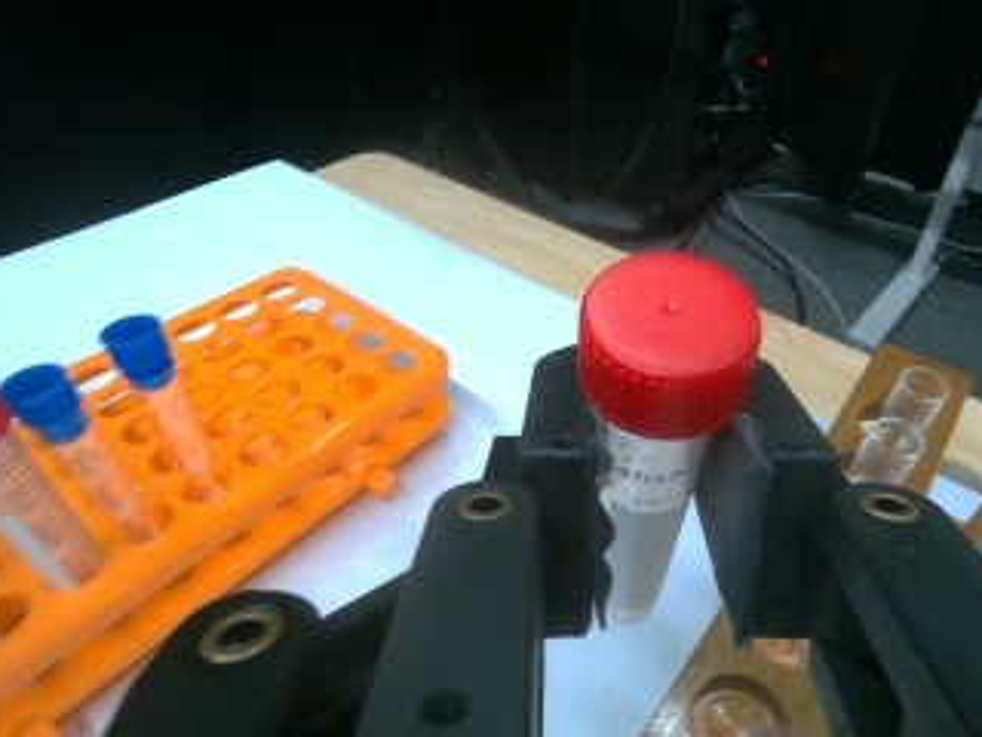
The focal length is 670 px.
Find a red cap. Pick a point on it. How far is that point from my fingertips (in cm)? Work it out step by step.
Where the fingertips would meet: at (634, 406), depth ≈ 11.2 cm
Red cap: at (670, 311), depth ≈ 8.0 cm
Ahead = object depth − fingertip depth = 8.0 − 11.2 = -3.2 cm
Right of the fingertips ≈ 0.2 cm
Down from the fingertips ≈ -1.3 cm
Straight-line distance = √(ahead² + right² + down²) = √((-3.2)² + 0.2² + (-1.3)²) = 3.5 cm
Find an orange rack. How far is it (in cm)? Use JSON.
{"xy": [314, 379], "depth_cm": 28.7}
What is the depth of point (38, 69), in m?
0.879
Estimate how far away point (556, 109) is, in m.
1.503
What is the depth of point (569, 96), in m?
1.480
